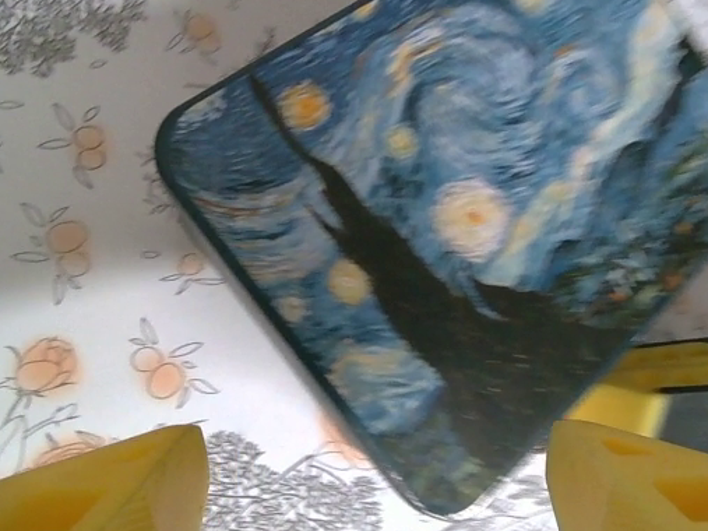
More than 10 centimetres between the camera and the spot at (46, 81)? yes
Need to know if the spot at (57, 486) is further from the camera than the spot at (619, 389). no
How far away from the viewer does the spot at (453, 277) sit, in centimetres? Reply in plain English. The range from the camera to the spot at (453, 277) is 14.8 centimetres.
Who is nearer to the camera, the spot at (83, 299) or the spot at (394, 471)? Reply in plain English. The spot at (83, 299) and the spot at (394, 471) differ in depth, and the closer of them is the spot at (394, 471).
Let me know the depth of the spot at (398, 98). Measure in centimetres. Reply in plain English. In camera coordinates, the spot at (398, 98) has a depth of 14.9 centimetres.
